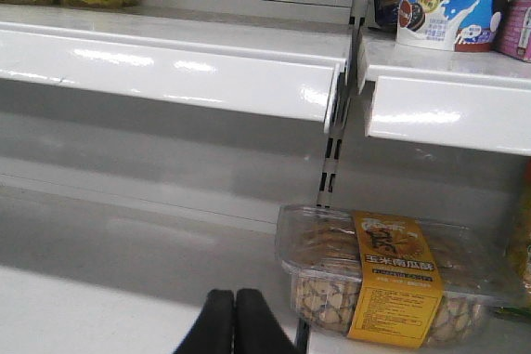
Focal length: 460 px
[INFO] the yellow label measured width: 3.0 inches.
